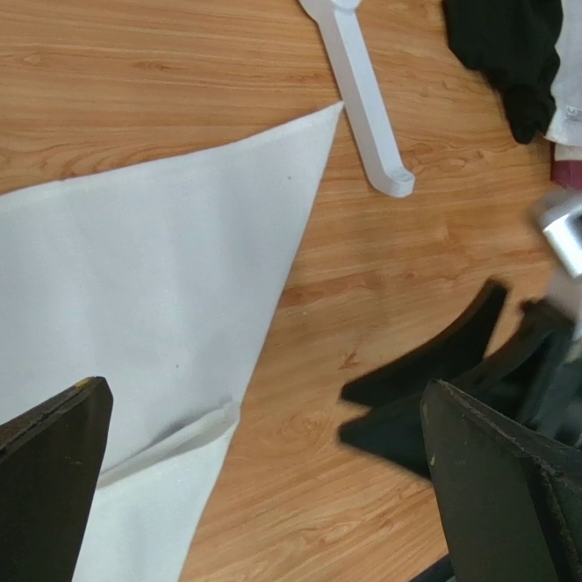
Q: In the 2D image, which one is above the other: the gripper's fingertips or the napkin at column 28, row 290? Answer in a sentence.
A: The napkin at column 28, row 290 appears above the gripper's fingertips in the 2D image.
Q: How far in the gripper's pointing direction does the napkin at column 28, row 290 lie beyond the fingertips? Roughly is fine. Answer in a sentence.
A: Depth-wise, along the approach, the napkin at column 28, row 290 lies in front of the fingers by 15 cm.
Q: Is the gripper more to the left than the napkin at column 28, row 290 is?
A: Nope.
